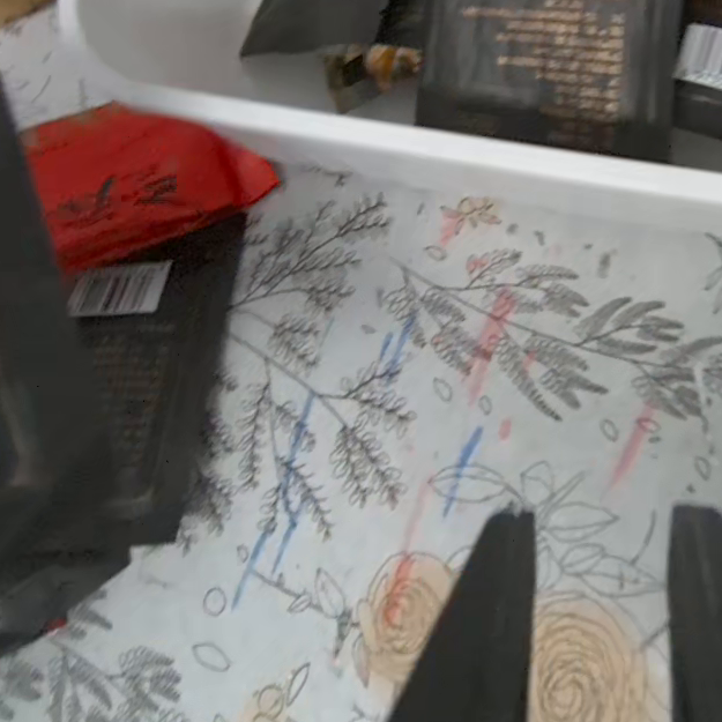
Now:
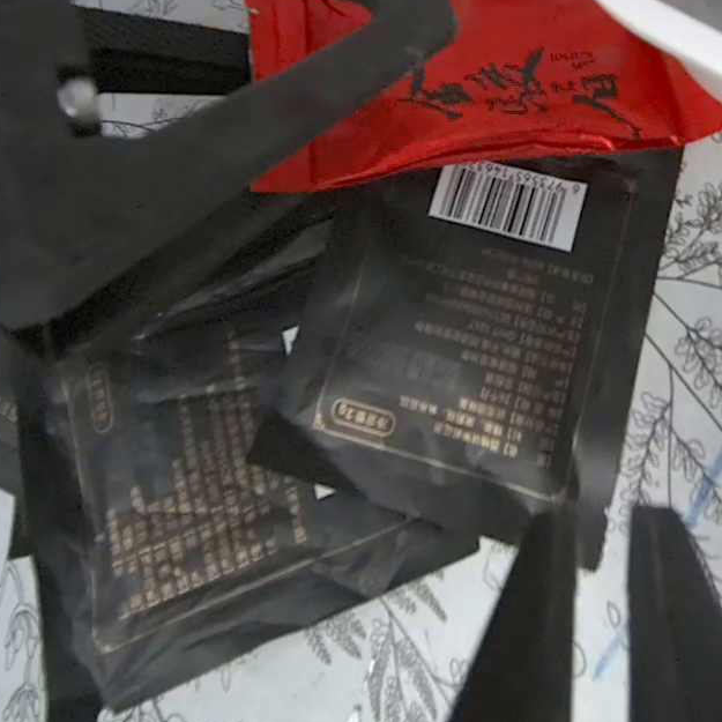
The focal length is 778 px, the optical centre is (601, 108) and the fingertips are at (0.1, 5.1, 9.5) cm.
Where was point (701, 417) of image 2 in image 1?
[291, 383]
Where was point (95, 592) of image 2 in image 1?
out of view
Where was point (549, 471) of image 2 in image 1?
[138, 478]
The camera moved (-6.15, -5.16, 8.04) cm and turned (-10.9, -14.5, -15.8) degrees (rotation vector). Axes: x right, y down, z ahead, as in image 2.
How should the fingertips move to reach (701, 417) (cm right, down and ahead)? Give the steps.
Match in image 1: (291, 383)
Lens distortion: small
Corrected for the turn = (291, 383) rotated by (10.9, 14.5, 15.8) degrees = (472, 155)
Disparity in y = 155 - 417 = -262 px
Pixels from centre = 155 - 108 = 47 px
Depth = (focal length * move down - pixels from centre * move ahead) / disparity = (778 * (-5.16) - 47 * 8.04) / (-262) = (-4014.48 - 377.88) / (-262) = -4392.36 / (-262) = 16.8 cm
Right of the camera ≈ 2.2 cm
Down from the camera ≈ 6.2 cm
Offset = (right, down, depth) - fingertips = (2.2, 6.2, 16.8) - (0.1, 5.1, 9.5) = (2.1, 1.1, 7.3) cm
Between the fingers? no
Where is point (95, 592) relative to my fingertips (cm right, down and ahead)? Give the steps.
Match in image 1: out of view, so can't triangulate
Depth by eye ≈ 16.4 cm
Right of the camera ≈ -10.7 cm
Down from the camera ≈ 9.5 cm
Offset = (right, down, depth) - fingertips = (-10.7, 9.5, 16.4) - (0.1, 5.1, 9.5) = (-10.8, 4.4, 6.9) cm
Between the fingers? no
